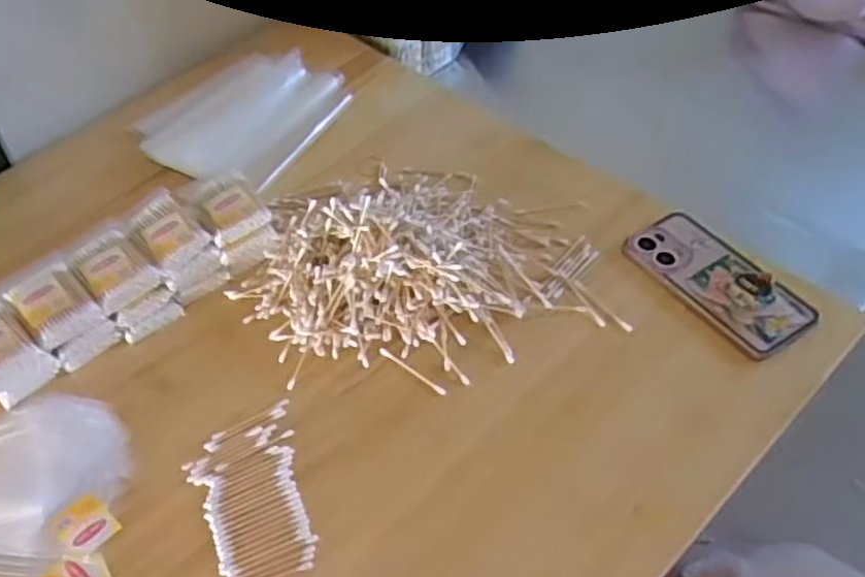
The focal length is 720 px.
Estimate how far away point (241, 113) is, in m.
0.820
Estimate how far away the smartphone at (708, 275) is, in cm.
65.8
